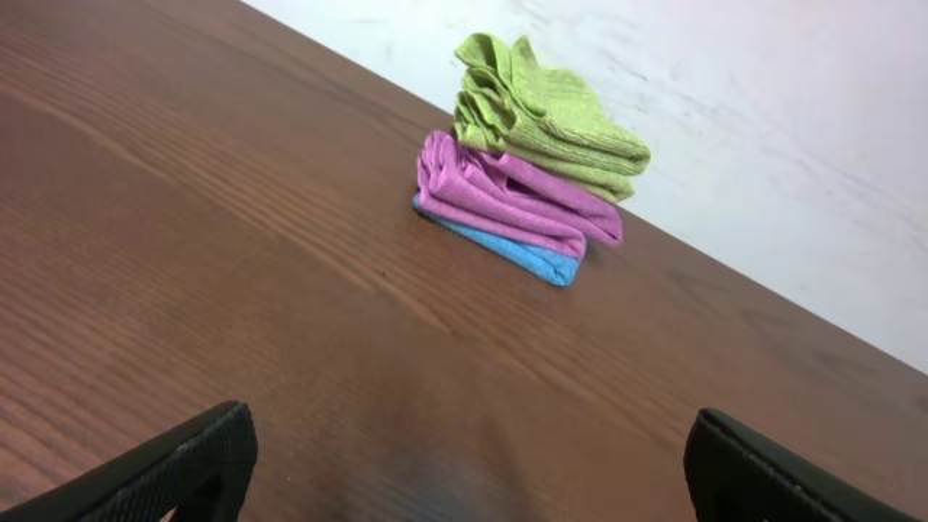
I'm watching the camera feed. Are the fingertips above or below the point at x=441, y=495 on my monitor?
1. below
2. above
2
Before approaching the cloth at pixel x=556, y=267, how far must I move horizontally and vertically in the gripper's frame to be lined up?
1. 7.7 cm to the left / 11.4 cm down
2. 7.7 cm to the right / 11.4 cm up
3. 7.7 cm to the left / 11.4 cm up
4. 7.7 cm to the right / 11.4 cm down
4
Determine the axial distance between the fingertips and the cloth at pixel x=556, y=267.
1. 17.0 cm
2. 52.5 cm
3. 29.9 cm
3
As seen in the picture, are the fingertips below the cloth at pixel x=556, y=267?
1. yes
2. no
1
